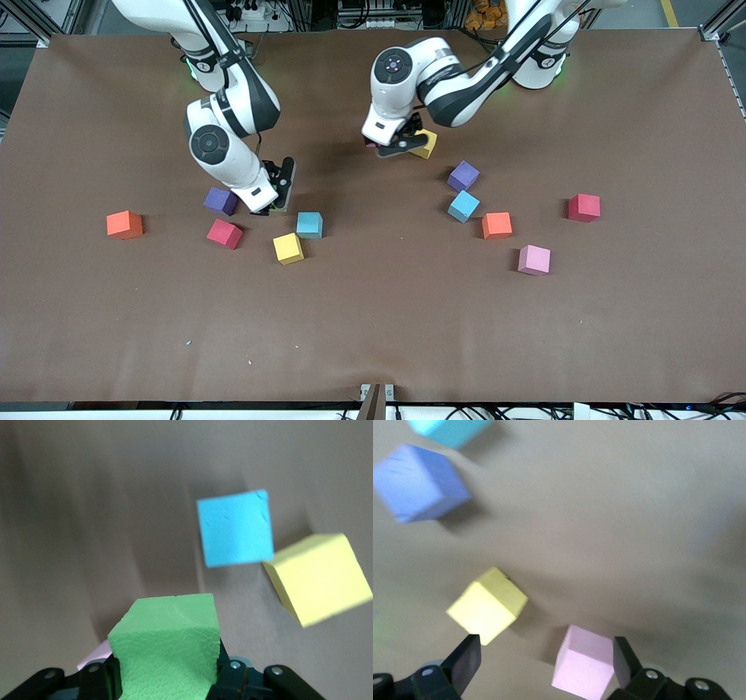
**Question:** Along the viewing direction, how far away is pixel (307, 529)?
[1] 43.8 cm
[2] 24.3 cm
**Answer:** 2

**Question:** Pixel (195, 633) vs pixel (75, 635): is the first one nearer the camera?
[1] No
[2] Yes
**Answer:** 2

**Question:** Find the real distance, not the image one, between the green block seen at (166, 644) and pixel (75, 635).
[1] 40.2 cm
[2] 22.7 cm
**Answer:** 2

